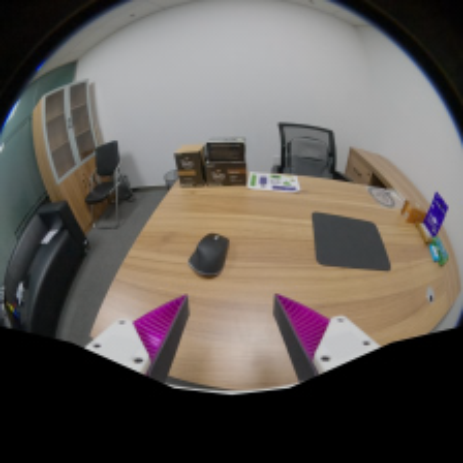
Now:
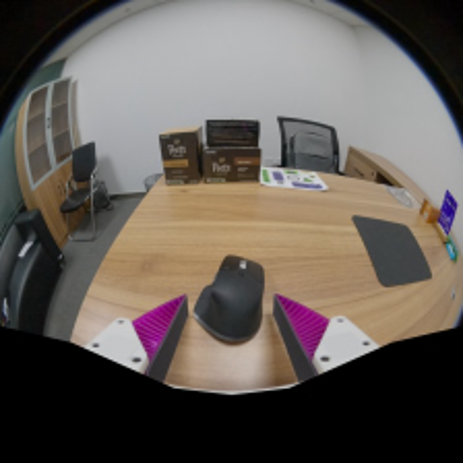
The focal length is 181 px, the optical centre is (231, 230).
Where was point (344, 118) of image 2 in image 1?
[348, 119]
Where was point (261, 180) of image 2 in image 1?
[248, 184]
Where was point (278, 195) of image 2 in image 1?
[258, 196]
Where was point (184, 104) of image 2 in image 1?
[199, 108]
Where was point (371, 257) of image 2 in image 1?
[315, 242]
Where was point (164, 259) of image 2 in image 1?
[176, 235]
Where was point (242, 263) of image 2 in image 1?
[216, 237]
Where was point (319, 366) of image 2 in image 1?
on the gripper
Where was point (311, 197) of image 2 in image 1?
[282, 197]
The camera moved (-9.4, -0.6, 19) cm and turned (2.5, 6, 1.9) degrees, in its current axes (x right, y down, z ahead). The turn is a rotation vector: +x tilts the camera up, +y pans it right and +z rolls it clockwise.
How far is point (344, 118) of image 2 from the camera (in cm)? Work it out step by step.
Match in image 1: (348, 119)
Lens distortion: too large to triangulate
Depth ≈ 124.7 cm
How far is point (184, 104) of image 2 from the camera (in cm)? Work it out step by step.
Match in image 1: (199, 108)
Lens distortion: too large to triangulate
Depth ≈ 128.1 cm
